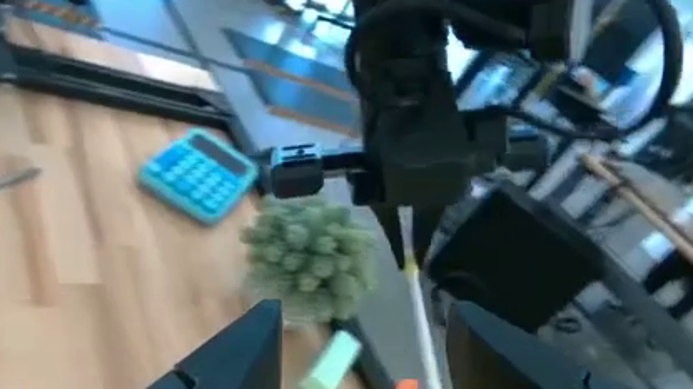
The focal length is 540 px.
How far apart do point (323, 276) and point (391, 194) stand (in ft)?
0.746

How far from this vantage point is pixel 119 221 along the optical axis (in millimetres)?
575

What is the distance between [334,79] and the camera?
4.058m

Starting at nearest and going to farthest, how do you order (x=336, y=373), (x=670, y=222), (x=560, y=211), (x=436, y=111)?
1. (x=436, y=111)
2. (x=336, y=373)
3. (x=670, y=222)
4. (x=560, y=211)

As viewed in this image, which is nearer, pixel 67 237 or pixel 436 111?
pixel 436 111

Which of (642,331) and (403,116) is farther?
(642,331)

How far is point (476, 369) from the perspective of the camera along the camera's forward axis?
0.299 feet

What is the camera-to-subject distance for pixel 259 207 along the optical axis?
0.744m

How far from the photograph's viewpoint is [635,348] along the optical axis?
269.1cm

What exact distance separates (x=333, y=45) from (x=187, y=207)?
4.163 meters

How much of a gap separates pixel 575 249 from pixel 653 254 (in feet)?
2.857

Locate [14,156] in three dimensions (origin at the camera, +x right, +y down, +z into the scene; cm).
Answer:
(-35.3, -4.1, 56.1)

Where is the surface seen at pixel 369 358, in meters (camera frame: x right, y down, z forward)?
(0.026, 0.185, 0.604)

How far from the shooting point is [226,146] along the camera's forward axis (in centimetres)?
76.7

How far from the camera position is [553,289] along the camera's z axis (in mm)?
2467

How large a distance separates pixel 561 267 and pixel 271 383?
8.347ft

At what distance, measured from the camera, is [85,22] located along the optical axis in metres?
1.405

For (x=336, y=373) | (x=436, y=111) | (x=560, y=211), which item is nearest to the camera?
(x=436, y=111)

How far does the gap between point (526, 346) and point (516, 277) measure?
8.293 feet

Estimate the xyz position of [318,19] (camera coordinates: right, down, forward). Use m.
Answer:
(-0.246, -1.483, 4.702)

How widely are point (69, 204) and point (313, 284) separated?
27.1 cm

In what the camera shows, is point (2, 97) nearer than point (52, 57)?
Yes

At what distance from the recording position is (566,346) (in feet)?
9.130
